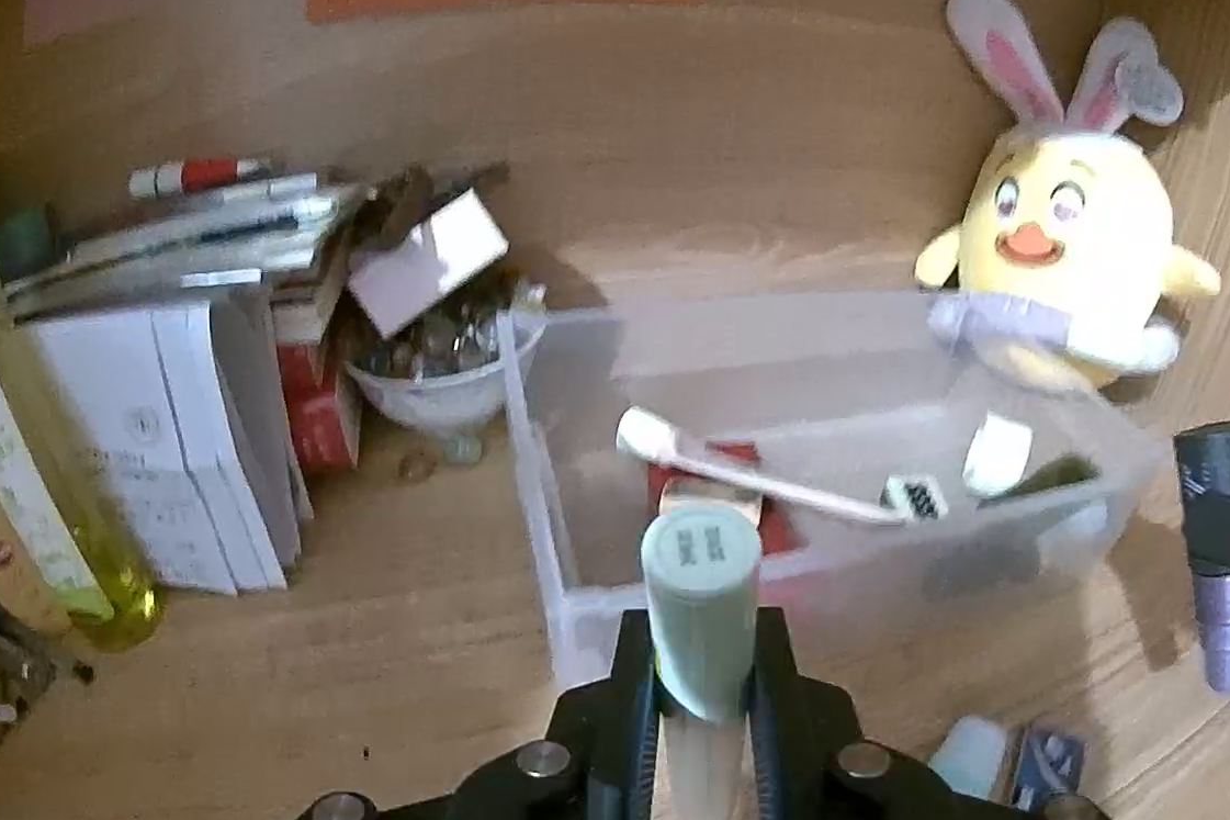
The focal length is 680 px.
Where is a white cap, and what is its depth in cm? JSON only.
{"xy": [703, 550], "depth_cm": 9.1}
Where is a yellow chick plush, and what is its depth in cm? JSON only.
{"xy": [1069, 218], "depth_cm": 34.1}
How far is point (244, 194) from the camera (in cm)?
24.1
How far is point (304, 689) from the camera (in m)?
0.213
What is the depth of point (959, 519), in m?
0.207
